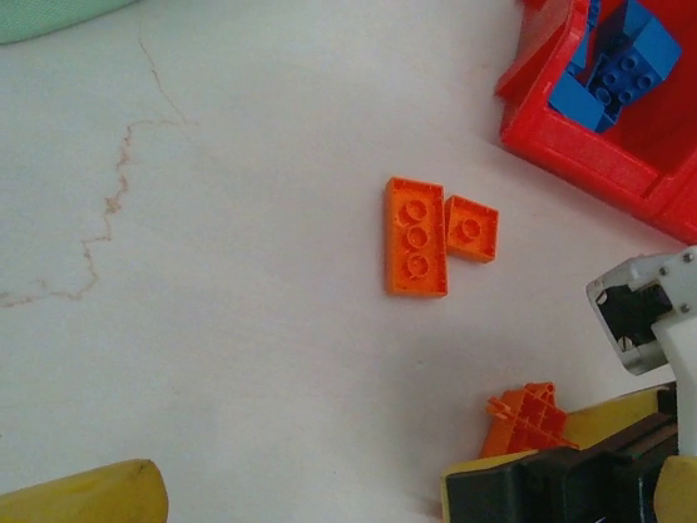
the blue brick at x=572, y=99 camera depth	30.8 cm
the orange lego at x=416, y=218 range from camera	27.0 cm
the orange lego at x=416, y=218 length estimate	6.4 cm
